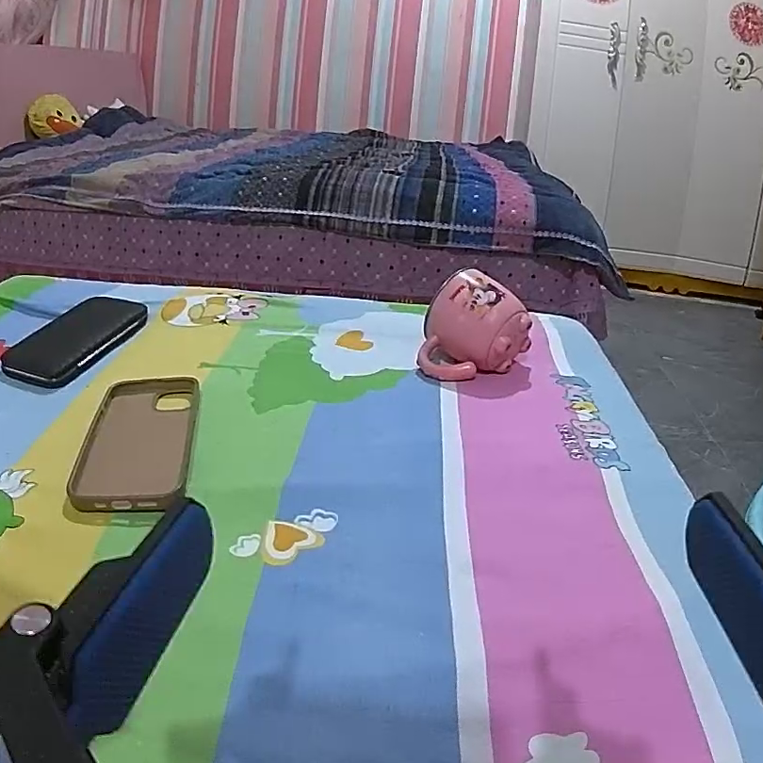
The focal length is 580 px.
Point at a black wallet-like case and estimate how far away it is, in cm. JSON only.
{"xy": [74, 339], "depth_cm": 44.1}
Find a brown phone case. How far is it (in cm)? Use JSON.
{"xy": [138, 441], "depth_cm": 34.7}
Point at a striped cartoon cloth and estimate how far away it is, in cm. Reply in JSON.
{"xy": [369, 559], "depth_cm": 28.5}
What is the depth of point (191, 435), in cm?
35.7
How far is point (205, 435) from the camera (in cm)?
37.0
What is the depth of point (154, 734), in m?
0.167
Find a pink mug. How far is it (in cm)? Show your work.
Pixel: (479, 334)
Edges: (424, 318), (529, 340)
Size in the image = √((529 - 424)² + (340 - 318)²) = 107 px
Real size ≈ 9.1 cm
Depth = focal length · real size / size in the image = 580 · 9.1 / 107 = 49.3 cm
